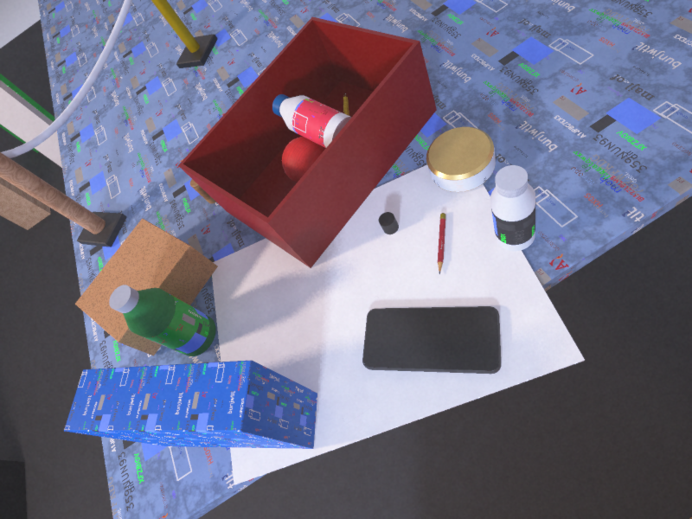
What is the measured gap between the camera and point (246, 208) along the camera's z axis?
1.759 ft

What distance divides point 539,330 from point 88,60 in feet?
4.10

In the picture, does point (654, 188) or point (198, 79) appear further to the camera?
point (198, 79)

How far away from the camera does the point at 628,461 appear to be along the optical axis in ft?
3.61

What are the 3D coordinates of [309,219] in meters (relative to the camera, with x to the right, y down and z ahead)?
(-0.046, -0.051, 0.563)

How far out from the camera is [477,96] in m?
0.65

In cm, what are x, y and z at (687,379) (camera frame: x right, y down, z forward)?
(86.4, 30.3, 113.4)

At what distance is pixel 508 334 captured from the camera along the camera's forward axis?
0.48 m

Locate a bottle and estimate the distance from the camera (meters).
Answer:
(513, 208), 0.451 meters

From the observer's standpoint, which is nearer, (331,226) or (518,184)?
(518,184)

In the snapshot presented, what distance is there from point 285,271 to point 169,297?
0.15 metres

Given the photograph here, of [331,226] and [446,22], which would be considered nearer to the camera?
[331,226]

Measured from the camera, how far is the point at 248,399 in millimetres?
391

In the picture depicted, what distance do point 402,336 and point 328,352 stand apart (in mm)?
96

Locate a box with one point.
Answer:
(195, 406)

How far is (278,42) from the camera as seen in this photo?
89.0cm

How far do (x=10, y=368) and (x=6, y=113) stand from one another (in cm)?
119.7

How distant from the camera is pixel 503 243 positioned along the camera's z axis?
51.6 cm

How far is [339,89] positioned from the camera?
754 mm

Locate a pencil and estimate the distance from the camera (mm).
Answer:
(441, 241), 553 mm
